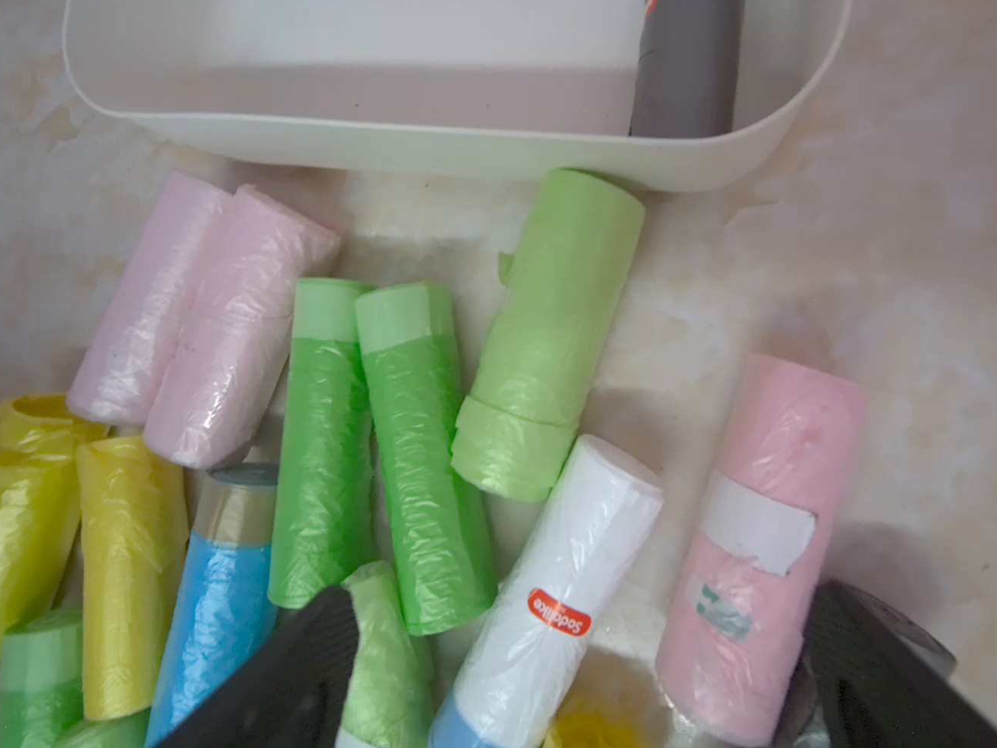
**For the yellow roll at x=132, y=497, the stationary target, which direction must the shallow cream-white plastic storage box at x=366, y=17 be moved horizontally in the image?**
left

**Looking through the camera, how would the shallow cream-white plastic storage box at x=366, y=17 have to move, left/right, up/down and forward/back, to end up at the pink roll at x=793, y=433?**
8.0 in right, 8.2 in down, 4.6 in back

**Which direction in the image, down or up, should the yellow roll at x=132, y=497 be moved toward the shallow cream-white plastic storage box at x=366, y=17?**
up

